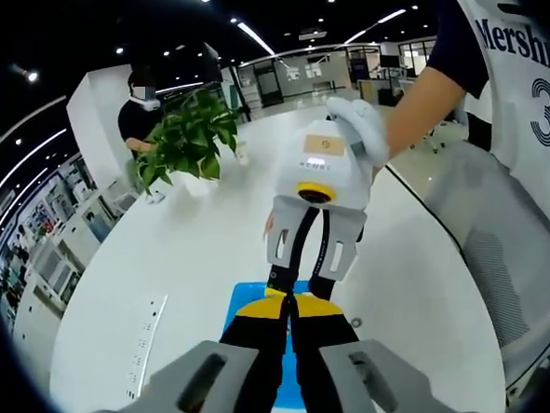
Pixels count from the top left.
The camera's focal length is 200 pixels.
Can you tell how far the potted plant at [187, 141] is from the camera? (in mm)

It's roughly 474 mm from the lens.

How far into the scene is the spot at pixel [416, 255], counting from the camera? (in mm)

I'd say 261 mm.

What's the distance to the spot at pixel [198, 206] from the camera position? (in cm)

The depth is 60.1 cm.

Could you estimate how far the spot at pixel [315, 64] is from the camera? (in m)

It's about 4.851 m away.

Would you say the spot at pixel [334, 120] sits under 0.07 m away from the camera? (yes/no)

no

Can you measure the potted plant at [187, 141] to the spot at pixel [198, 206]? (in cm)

Best guess: 21.7 cm.

